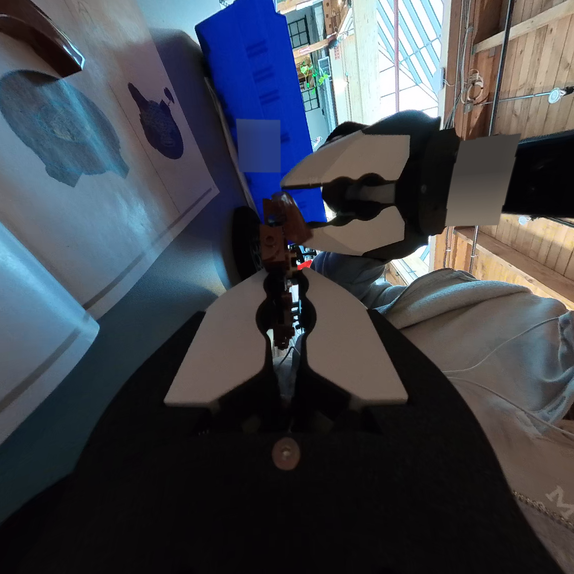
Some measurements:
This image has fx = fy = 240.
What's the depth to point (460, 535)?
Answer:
Around 1.6 inches.
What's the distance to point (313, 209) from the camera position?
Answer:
Around 15.3 inches.
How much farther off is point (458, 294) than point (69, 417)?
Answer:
Around 8.3 inches.
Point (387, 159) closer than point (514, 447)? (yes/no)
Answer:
Yes.
